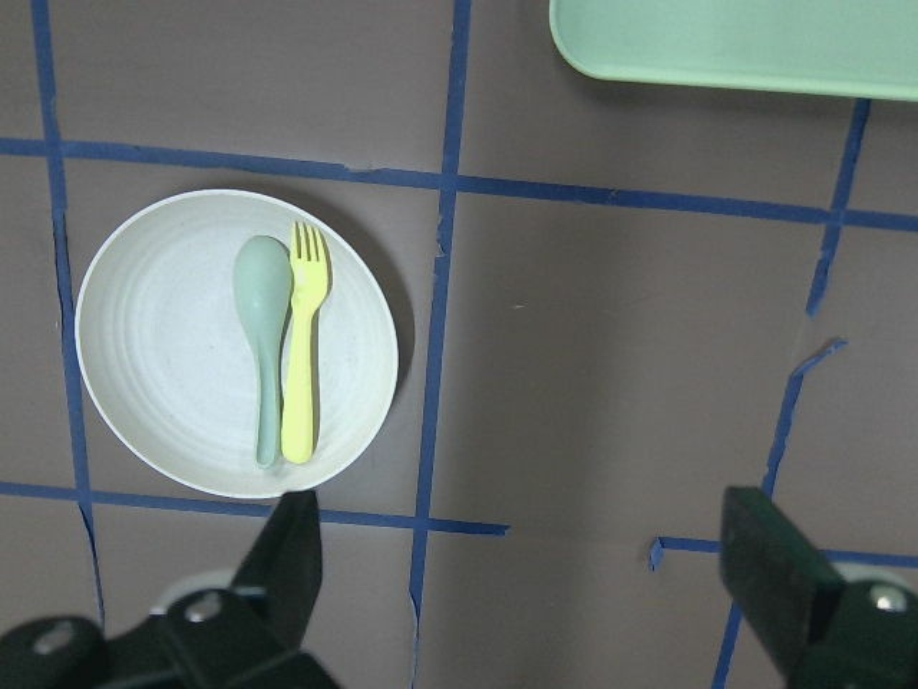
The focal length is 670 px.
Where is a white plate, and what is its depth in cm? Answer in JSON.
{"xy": [167, 366], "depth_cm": 43.9}
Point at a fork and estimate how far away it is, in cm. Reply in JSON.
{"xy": [307, 243], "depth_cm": 40.9}
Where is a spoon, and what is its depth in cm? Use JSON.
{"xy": [263, 280], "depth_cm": 41.1}
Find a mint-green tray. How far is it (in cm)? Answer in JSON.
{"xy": [801, 46], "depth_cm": 38.1}
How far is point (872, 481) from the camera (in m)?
0.463
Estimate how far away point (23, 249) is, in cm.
42.3
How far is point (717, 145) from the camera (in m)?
0.399
